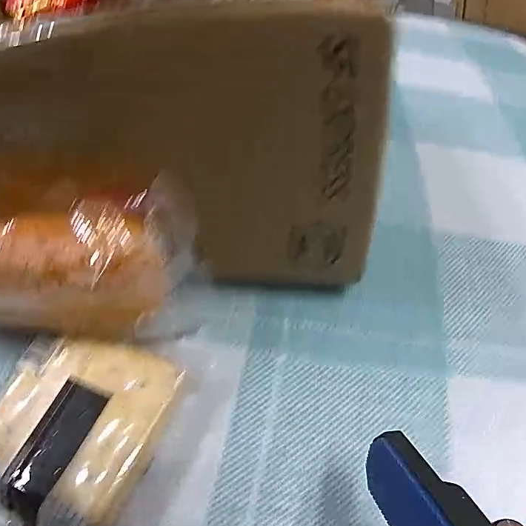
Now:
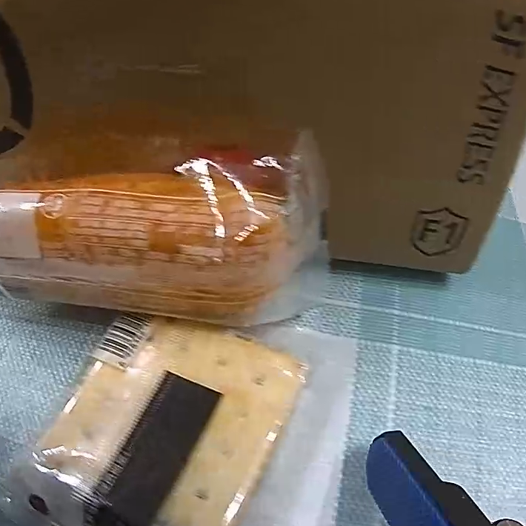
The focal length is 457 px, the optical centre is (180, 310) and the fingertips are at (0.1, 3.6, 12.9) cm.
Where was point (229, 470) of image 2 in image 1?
[109, 460]
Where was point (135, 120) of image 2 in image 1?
[42, 170]
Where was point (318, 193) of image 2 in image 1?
[185, 223]
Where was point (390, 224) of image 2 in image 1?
[269, 241]
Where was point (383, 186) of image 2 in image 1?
[249, 209]
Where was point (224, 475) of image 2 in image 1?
[105, 464]
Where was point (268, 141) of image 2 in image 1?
[140, 181]
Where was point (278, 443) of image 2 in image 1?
[155, 438]
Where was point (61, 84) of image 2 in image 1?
out of view
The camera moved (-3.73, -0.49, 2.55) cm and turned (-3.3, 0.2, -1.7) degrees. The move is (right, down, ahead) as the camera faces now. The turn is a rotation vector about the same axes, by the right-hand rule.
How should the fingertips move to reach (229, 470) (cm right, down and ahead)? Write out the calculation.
Match in image 1: (109, 460)
Lens distortion: small
Corrected for the turn = (109, 460) rotated by (3.3, -0.2, 1.7) degrees = (105, 429)
Parallax in x = 105 - 229 = -124 px
Pixels from centre = 105 - 180 = -75 px
Depth = (focal length * move right - pixels from centre * move ahead) / parallax = (457 * (-3.73) - (-75) * 2.55) / (-124) = (-1704.61 - (-191.25)) / (-124) = -1513.36 / (-124) = 12.2 cm
Right of the camera ≈ 1.4 cm
Down from the camera ≈ 4.5 cm
From the fingertips = (right, down, depth) - fingertips = (1.4, 4.5, 12.2) - (0.1, 3.6, 12.9) = (1.3, 0.9, -0.7) cm
Between the fingers? yes
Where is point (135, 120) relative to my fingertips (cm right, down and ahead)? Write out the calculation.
Match in image 1: (42, 170)
Lens distortion: too large to triangulate
Estimated depth ≈ 12.8 cm
Right of the camera ≈ -1.3 cm
Down from the camera ≈ -5.7 cm
From the fingertips = (right, down, depth) - fingertips = (-1.3, -5.7, 12.8) - (0.1, 3.6, 12.9) = (-1.4, -9.3, -0.1) cm
Between the fingers? no
